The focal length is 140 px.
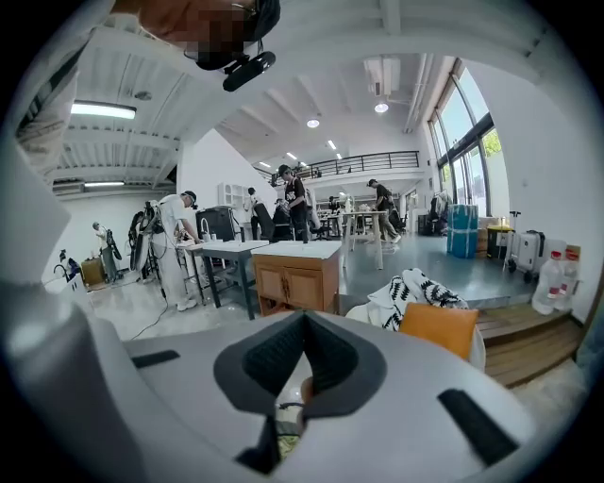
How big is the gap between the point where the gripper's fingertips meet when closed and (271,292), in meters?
1.028

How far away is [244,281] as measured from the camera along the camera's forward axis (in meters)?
1.188

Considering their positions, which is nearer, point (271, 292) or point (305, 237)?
point (271, 292)

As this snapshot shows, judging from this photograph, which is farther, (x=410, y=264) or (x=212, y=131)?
(x=212, y=131)

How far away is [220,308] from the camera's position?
148.6 centimetres

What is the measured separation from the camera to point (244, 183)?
4332mm

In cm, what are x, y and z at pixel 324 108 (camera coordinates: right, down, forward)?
(75.9, -543.8, 459.3)

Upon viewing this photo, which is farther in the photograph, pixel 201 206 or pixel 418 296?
pixel 201 206

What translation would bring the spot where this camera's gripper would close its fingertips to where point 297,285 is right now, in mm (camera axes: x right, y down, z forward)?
(-46, 244, 814)

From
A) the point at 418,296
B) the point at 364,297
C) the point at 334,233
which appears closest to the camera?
the point at 418,296

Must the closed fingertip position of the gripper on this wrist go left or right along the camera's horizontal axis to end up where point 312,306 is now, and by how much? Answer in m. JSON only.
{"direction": "right", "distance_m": 0.054}

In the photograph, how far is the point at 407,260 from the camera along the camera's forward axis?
1971 mm

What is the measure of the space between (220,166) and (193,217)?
6.738 ft

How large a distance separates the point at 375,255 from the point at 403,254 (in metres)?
0.554

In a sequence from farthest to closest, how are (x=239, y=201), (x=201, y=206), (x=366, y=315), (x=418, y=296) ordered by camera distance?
(x=239, y=201) > (x=201, y=206) > (x=366, y=315) > (x=418, y=296)

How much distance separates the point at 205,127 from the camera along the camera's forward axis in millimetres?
1692

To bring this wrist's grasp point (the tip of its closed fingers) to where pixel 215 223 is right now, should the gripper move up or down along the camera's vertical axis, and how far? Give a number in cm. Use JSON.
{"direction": "up", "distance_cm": 36.9}

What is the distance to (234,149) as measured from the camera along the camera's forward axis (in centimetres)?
382.4

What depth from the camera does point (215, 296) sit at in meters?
1.521

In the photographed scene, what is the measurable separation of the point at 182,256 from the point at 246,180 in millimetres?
3187

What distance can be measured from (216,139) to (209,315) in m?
4.399

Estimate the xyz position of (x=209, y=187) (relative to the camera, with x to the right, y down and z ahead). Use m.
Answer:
(-2.484, -1.391, 3.160)

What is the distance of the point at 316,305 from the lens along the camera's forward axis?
0.876 metres

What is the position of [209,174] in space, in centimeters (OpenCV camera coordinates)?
(-249.4, -172.4, 306.2)

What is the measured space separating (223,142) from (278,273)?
454.5 cm

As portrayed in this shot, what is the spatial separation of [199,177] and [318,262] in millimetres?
3597

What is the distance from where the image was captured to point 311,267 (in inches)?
33.62
